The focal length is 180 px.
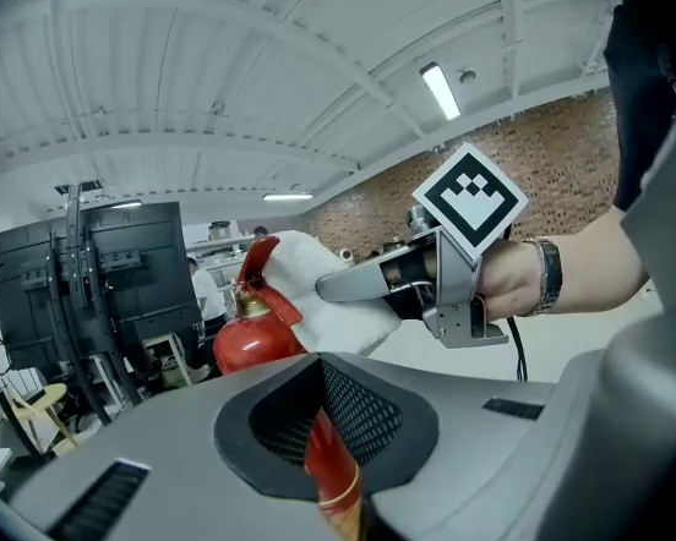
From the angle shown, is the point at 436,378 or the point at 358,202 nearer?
the point at 436,378

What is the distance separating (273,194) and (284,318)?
3.505 metres

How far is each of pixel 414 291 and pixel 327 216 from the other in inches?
170.35

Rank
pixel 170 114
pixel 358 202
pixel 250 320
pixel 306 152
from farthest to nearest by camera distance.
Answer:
1. pixel 358 202
2. pixel 306 152
3. pixel 170 114
4. pixel 250 320

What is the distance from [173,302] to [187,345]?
1.152 meters

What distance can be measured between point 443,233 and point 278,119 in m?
2.492

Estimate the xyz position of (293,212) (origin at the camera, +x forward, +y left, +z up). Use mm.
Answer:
(4456, 1125, 1479)

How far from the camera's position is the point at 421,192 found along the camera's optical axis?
12.3cm

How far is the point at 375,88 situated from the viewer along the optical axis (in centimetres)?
139.1

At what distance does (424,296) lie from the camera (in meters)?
0.163

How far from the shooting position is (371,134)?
2.475 metres

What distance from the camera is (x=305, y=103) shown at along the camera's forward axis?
157.6 cm

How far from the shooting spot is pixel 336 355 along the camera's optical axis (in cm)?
10.4

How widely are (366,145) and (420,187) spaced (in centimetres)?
340.8

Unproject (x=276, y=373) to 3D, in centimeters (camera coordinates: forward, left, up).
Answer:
(8.4, 3.0, -5.3)

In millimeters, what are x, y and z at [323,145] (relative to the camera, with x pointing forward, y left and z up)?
(2529, 188, 1968)

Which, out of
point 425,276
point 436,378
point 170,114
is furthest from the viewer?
point 170,114

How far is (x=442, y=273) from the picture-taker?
124 millimetres

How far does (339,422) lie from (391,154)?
3747 mm

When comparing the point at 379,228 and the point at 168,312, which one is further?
the point at 379,228

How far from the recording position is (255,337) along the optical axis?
16.2 centimetres

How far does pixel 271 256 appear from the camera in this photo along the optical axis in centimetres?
18.2

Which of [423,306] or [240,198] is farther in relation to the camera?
[240,198]
